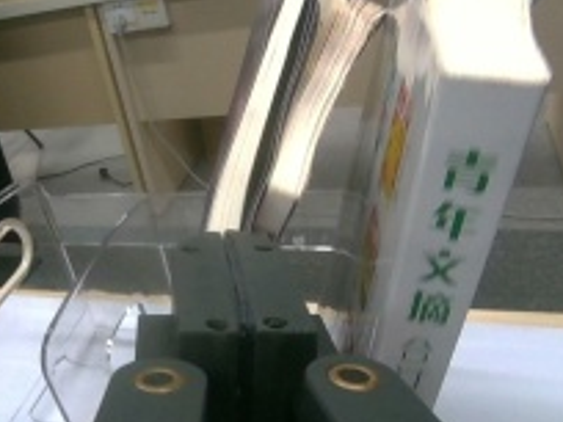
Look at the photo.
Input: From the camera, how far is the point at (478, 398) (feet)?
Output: Looks like 1.2 feet.
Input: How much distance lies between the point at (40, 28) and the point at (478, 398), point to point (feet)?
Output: Best guess: 5.2 feet.
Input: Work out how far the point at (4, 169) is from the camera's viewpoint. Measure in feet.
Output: It's roughly 4.9 feet from the lens.
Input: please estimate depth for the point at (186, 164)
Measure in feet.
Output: Close to 6.6 feet.
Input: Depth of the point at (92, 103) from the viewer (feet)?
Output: Approximately 5.6 feet.
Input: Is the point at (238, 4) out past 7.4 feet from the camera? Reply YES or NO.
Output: NO
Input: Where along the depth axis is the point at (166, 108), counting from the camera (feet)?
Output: Maybe 5.5 feet.
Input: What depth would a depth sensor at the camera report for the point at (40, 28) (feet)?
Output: Around 5.2 feet.
